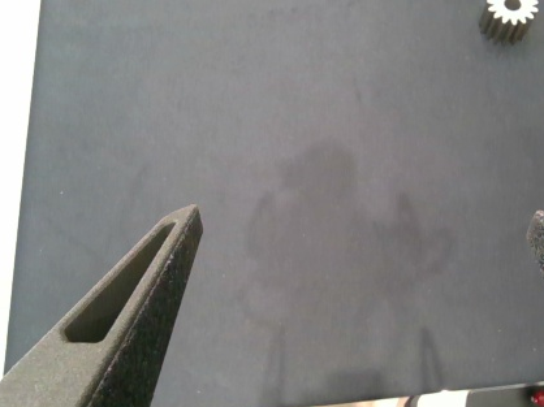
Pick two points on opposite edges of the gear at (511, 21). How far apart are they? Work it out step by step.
Real size ≈ 4.2 cm
Endpoints: (480, 21), (531, 21)
Size in the image = 531 - 480 = 51 px
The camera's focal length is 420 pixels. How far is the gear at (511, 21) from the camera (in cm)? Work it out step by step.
Depth = focal length · real size / size in the image = 420 · 4.2 / 51 = 34.6 cm
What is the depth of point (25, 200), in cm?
35.6
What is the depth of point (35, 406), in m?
0.064
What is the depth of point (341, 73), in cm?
37.9
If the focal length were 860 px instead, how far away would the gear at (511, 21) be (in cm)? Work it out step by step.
Depth = focal length · real size / size in the image = 860 · 4.2 / 51 = 70.8 cm
